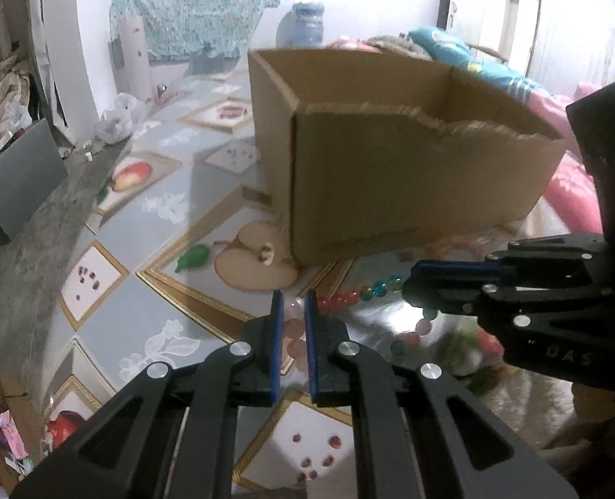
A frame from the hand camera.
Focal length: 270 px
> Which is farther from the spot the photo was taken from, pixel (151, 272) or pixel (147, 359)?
pixel (151, 272)
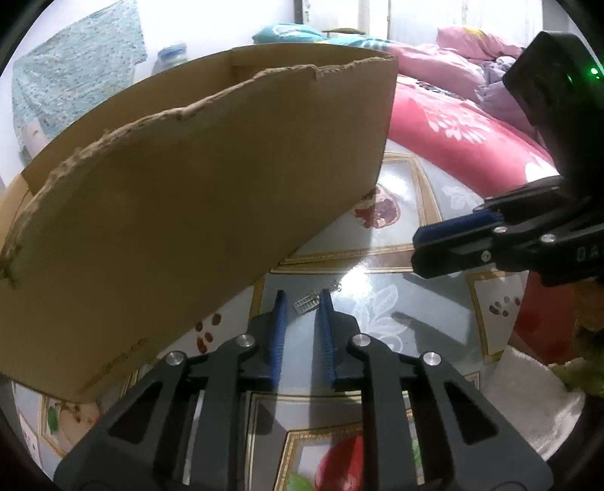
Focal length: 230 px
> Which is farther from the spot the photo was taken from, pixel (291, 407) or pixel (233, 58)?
pixel (233, 58)
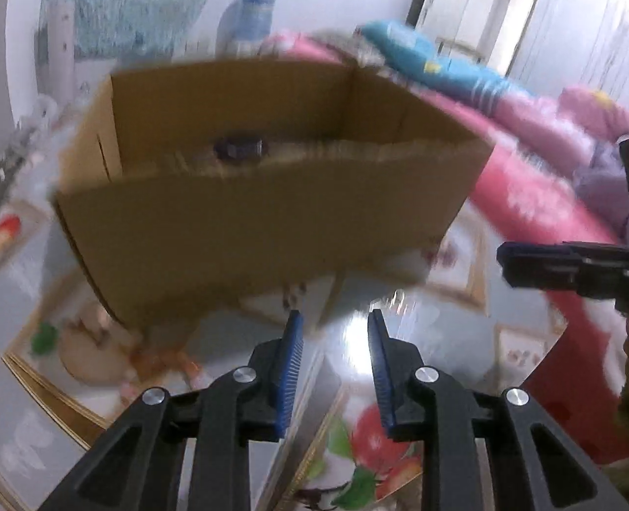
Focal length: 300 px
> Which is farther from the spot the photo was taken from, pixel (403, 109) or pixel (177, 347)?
pixel (403, 109)
